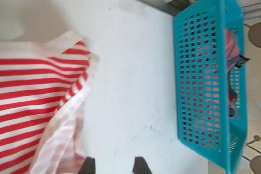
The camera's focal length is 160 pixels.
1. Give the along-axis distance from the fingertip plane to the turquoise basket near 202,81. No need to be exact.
Roughly 209 mm.
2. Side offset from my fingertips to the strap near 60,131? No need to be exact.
58 mm to the left.
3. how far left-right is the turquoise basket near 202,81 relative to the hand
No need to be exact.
172 mm to the right.
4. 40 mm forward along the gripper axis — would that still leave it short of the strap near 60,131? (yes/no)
Yes.
